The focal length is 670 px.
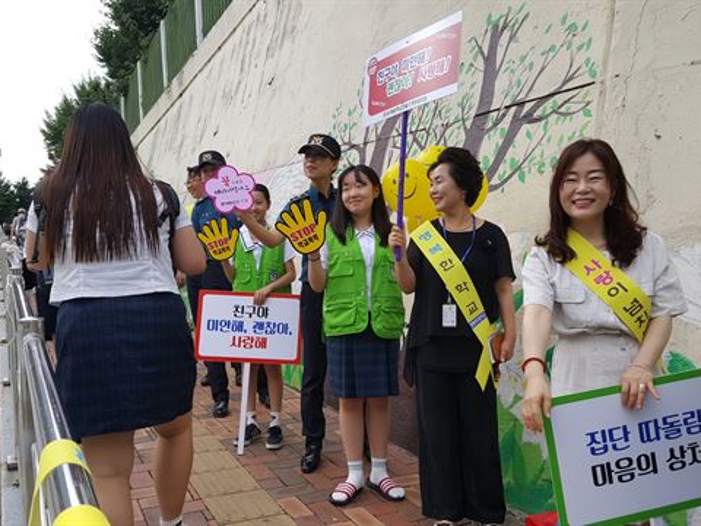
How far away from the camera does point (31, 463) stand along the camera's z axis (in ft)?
6.83

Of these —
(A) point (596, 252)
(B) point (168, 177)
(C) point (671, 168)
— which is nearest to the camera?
(A) point (596, 252)

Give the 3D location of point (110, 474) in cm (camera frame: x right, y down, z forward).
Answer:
(-88, 78, 246)

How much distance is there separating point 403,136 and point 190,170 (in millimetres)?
3023

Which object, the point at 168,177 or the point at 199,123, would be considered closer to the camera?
the point at 199,123

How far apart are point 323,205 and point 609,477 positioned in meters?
2.49

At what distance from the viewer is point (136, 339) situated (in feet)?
7.74

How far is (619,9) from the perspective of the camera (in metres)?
2.91

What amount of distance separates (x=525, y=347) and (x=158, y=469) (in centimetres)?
165

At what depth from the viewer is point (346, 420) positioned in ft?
12.0

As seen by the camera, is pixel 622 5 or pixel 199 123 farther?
pixel 199 123

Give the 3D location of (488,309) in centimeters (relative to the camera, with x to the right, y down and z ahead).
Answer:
(62, 21, 298)

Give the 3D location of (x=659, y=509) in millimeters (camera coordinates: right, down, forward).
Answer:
(958, 763, 2056)

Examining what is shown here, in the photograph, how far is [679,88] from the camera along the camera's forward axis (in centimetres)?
271

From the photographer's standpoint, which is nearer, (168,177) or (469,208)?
(469,208)

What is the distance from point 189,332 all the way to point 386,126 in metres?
2.76

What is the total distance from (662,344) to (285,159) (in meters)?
5.06

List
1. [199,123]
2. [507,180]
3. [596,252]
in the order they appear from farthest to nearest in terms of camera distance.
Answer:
[199,123] > [507,180] > [596,252]

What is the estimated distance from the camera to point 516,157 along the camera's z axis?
346 cm

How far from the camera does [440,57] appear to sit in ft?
9.46

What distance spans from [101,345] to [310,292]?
1905mm

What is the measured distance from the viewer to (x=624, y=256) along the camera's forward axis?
2222 mm

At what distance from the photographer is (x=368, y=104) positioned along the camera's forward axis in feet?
11.1
